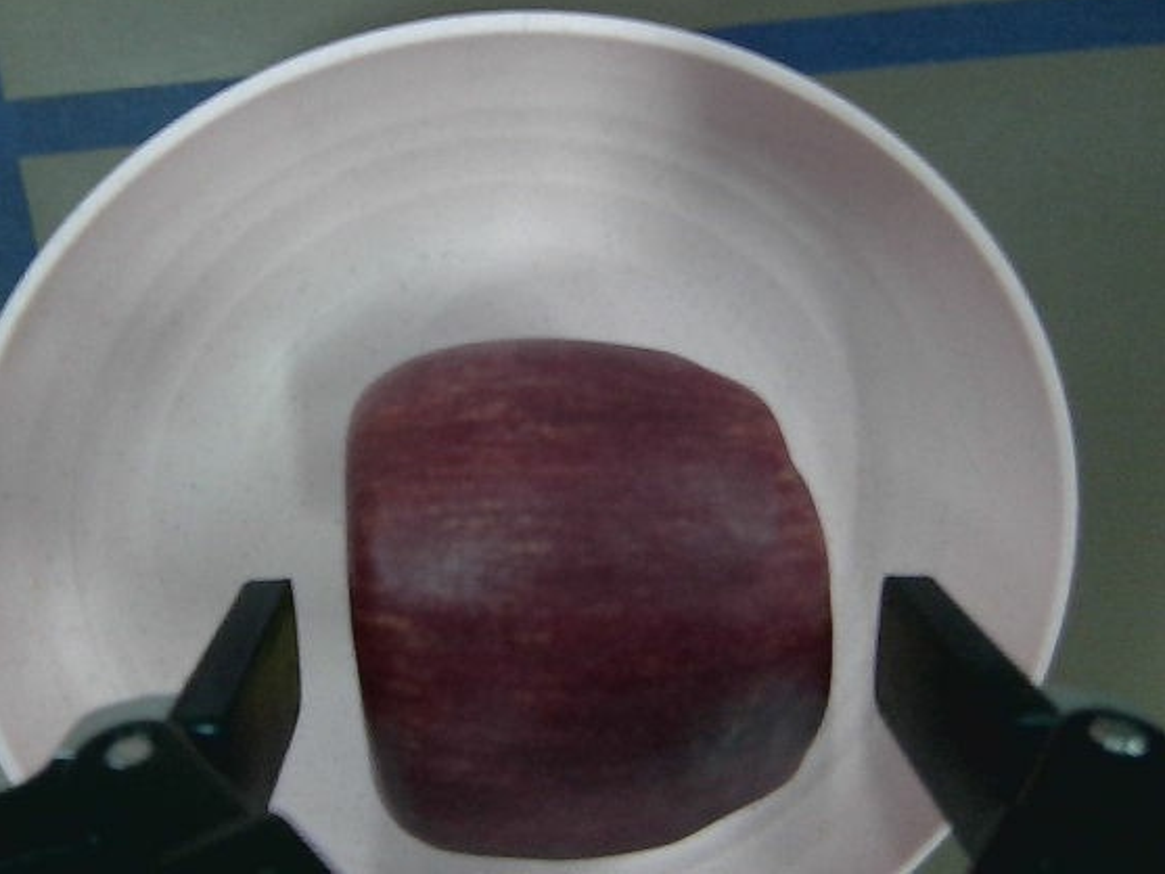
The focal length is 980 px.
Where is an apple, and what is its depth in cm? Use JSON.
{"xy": [592, 613], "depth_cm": 11.6}
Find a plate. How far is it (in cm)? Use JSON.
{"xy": [425, 185], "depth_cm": 17.0}
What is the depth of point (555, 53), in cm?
15.1
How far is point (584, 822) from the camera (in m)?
0.123
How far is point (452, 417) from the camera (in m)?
0.130
